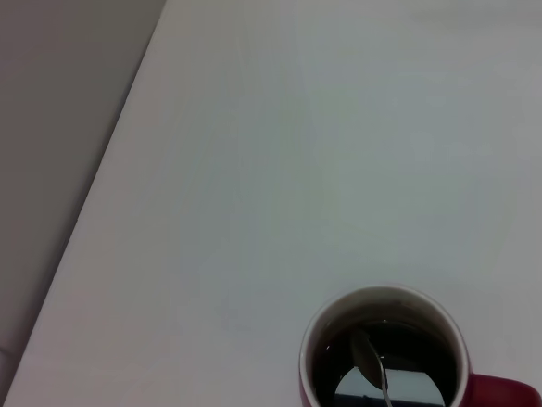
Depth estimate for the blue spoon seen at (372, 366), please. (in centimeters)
31.5 cm
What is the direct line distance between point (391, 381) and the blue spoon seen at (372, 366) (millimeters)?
13 mm
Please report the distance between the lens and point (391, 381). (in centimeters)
31.5 cm
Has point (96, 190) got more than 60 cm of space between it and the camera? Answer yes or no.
No
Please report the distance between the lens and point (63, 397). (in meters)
0.379 m
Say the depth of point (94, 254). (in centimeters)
43.7 cm
